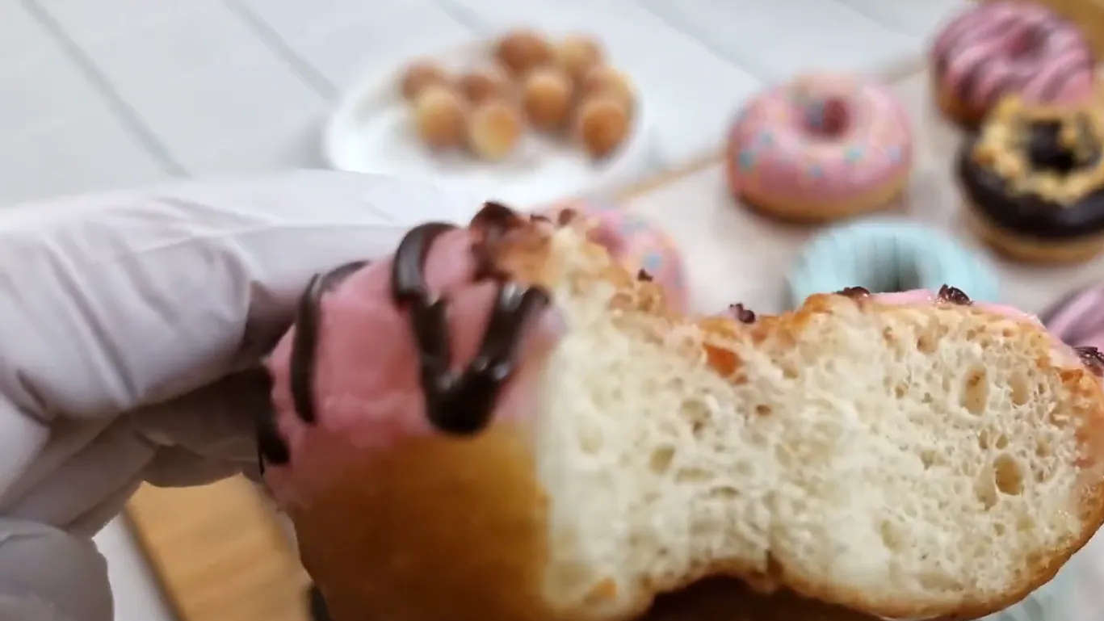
camera range to the white ceramic plate near column 515, row 176 = 77 cm
measured distance the surface at column 724, row 442 to the white ceramic plate near column 515, row 176 = 41 cm
depth reading for the pile of donut holes near column 523, row 98 = 79 cm
the mint green donut near column 889, row 261 depth from viewpoint = 70 cm
